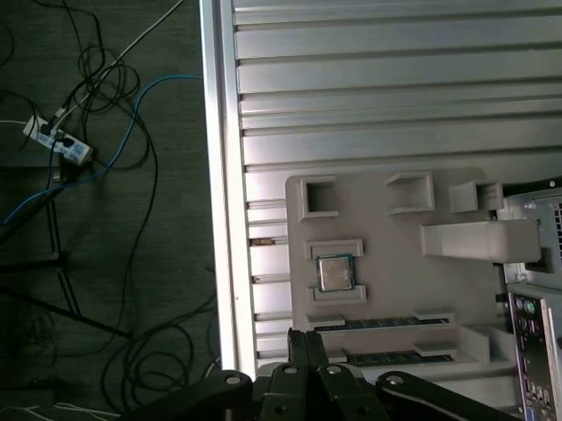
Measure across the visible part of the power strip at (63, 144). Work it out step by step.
True size: about 24.3 cm
Edge pixels: (27, 123), (88, 159)
Size in the image = sqrt((88 - 27)^2 + (159 - 123)^2) = 71 px
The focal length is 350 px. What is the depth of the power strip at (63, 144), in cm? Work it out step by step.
Depth = focal length * true size / size in the image = 350 * 24.3 / 71 = 119.8 cm
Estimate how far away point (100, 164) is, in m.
1.228
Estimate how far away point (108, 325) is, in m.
1.203
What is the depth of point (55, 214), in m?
1.170
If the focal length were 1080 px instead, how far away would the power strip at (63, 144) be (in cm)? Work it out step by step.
Depth = focal length * true size / size in the image = 1080 * 24.3 / 71 = 369.6 cm
